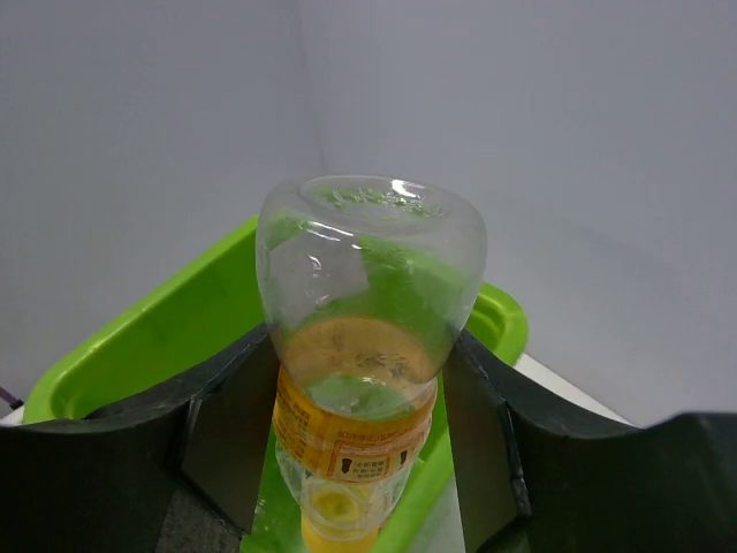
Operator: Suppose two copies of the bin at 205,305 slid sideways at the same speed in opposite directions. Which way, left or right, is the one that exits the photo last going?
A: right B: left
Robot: A
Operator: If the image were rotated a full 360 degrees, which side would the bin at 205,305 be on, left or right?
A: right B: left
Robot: B
